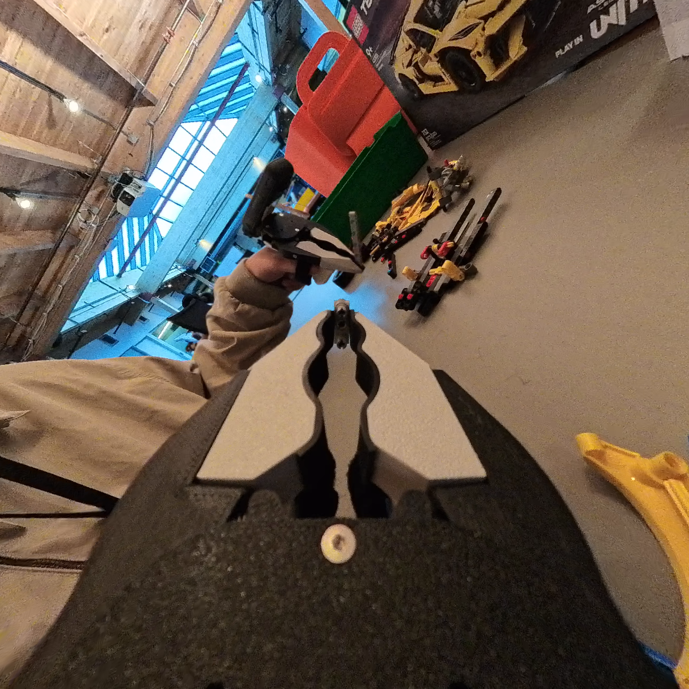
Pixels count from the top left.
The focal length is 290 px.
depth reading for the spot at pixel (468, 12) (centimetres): 34.9
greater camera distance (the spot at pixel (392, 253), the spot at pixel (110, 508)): spot at pixel (392, 253)
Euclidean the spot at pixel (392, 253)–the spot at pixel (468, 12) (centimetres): 28.8
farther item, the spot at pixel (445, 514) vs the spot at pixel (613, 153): spot at pixel (613, 153)
